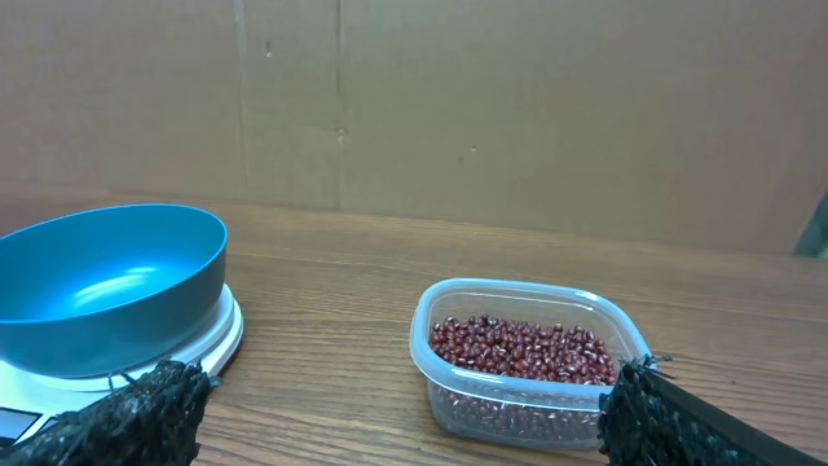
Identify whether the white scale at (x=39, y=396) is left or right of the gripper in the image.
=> left
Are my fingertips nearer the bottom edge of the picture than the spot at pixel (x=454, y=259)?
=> yes
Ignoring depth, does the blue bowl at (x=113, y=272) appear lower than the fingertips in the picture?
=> no
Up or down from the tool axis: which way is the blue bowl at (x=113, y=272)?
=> down
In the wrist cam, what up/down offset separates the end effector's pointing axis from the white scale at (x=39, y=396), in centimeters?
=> 14.8 centimetres down
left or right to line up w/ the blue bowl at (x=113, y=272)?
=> left
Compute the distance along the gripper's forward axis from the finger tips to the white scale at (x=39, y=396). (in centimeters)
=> 13.6 centimetres
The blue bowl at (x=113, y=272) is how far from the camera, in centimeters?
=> 37.0 centimetres
